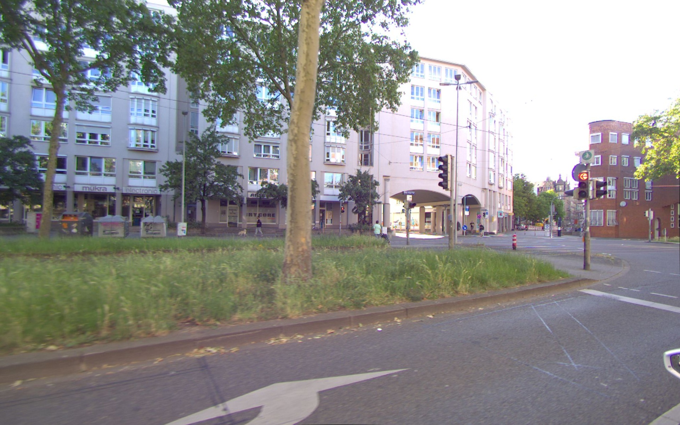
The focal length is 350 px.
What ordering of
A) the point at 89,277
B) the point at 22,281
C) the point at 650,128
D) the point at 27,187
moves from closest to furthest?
1. the point at 22,281
2. the point at 89,277
3. the point at 27,187
4. the point at 650,128

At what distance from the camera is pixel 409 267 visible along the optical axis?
7.12 meters

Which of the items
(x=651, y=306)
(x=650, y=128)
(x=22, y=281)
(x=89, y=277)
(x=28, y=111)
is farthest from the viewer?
(x=650, y=128)

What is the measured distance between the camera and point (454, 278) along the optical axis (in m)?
6.71

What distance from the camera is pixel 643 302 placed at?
6454 mm

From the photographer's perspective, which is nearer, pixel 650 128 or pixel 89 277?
pixel 89 277

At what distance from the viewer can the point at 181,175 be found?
24.3m

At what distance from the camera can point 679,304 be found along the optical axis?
643 centimetres

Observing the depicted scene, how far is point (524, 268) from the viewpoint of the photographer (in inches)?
311

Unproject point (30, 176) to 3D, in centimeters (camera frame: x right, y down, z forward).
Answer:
(-2219, -262, 2478)

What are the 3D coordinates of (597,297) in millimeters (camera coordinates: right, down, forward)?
(5005, 1559, 6853)

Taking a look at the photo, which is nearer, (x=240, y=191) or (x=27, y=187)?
(x=27, y=187)

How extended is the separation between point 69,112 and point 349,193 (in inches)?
1001

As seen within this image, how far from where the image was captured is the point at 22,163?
23927 millimetres

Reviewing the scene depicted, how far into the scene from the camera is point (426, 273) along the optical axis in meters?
6.56

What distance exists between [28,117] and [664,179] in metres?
84.6

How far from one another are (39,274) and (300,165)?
4222mm

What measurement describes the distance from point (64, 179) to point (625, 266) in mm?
38310

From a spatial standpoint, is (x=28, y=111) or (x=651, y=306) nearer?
(x=651, y=306)

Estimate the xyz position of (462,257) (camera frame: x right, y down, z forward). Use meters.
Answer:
(2.90, 1.00, 8.47)

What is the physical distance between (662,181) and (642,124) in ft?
81.8

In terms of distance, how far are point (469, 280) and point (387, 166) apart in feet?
110

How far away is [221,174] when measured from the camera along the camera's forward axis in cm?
2766
